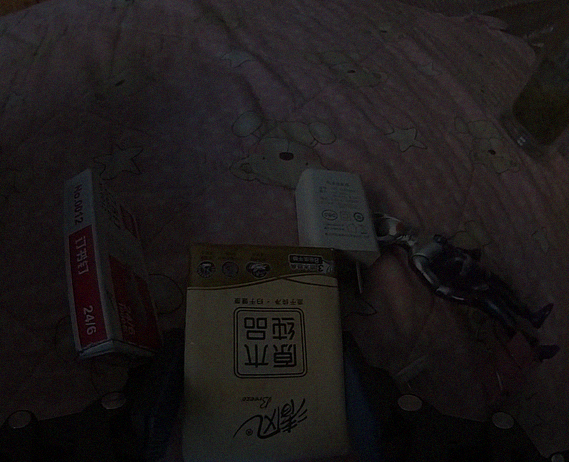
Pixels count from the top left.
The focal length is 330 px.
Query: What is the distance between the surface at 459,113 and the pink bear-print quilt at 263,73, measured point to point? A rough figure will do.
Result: 16 cm
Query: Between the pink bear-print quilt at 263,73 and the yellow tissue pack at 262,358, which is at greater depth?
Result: The pink bear-print quilt
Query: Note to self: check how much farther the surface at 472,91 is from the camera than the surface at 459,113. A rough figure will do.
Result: 4 cm
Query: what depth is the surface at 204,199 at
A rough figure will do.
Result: 15 cm
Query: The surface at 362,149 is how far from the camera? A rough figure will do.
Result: 19 cm
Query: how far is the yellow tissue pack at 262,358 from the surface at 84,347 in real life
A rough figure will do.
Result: 5 cm
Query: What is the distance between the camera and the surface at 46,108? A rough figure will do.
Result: 17 cm
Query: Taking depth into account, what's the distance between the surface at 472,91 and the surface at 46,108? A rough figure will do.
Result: 38 cm
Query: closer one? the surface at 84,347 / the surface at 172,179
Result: The surface at 84,347
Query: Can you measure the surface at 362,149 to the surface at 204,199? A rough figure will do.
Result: 10 cm
